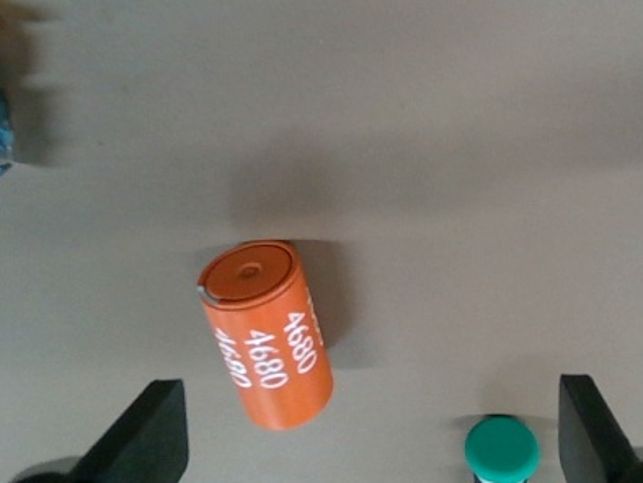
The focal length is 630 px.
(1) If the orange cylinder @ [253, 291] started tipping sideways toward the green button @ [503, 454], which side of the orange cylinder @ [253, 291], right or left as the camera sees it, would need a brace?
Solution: right
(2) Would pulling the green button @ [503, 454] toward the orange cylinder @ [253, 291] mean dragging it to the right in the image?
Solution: no
